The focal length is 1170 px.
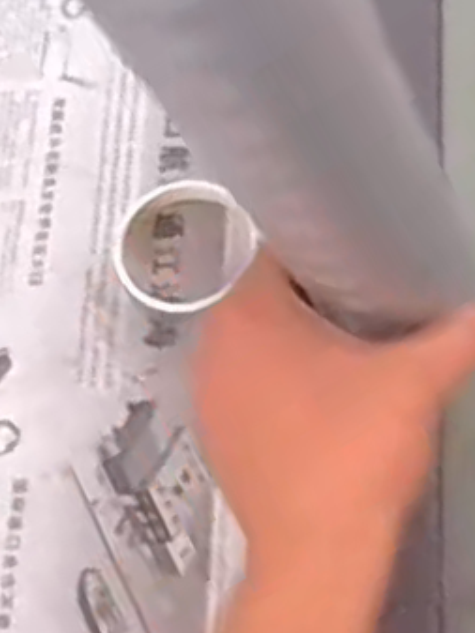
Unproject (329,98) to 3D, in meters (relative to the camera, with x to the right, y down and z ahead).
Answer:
(0.026, -0.061, 0.325)

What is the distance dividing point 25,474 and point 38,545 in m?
0.031

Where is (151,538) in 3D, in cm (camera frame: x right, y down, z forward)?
(-3.5, 9.0, 50.1)

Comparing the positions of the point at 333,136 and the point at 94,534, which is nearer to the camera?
the point at 333,136

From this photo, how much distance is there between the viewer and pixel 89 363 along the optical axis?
0.530 m

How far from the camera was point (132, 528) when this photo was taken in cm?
50.3

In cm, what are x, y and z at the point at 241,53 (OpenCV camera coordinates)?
(0.1, -6.7, 29.3)

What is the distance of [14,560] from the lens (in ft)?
1.653

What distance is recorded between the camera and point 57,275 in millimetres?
548

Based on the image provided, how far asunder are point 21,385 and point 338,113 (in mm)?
250

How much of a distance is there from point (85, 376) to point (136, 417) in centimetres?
3.0

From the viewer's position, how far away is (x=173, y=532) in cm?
50.0

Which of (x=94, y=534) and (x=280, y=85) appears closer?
(x=280, y=85)

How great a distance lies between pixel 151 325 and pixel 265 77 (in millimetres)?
242

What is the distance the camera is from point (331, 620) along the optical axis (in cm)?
37.7

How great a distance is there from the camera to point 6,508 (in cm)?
51.2

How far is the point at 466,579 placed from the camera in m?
0.500

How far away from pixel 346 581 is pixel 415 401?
0.208 ft

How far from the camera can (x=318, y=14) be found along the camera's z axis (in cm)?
29.8

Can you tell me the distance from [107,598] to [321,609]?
0.468 ft
